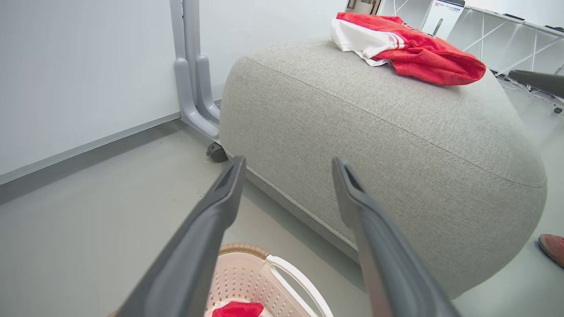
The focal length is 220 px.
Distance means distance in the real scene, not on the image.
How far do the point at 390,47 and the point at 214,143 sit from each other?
47.9cm

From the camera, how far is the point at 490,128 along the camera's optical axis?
0.900 feet

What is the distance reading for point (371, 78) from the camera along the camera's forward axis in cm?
34.1

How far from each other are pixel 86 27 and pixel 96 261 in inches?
17.02

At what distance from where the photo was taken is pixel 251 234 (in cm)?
46.8

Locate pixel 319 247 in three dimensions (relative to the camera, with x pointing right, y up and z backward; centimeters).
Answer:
(8.1, -20.4, -46.4)

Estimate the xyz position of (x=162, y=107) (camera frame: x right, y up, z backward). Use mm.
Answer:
(-333, 125, -595)

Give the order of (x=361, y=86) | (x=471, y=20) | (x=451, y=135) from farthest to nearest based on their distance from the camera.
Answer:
(x=471, y=20)
(x=361, y=86)
(x=451, y=135)

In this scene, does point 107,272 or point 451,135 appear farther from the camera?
point 107,272

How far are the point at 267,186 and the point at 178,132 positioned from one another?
41.5cm

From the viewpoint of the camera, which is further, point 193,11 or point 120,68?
point 193,11

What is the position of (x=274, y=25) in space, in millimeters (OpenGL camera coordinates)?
(-29, 467, -787)

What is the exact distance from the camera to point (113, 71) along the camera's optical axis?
456 mm

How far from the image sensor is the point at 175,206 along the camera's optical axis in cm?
48.6

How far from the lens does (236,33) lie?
0.669 meters

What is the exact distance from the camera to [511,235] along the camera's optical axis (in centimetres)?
23.9

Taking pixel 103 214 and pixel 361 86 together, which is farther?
pixel 103 214

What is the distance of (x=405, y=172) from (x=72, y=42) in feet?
1.973

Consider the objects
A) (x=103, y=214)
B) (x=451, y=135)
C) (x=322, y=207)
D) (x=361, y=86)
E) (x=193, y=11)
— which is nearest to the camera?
(x=451, y=135)

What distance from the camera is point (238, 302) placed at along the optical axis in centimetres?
32.1

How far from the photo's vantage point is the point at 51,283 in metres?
0.328

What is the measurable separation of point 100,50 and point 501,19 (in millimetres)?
3548

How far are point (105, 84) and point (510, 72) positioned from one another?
11.376ft
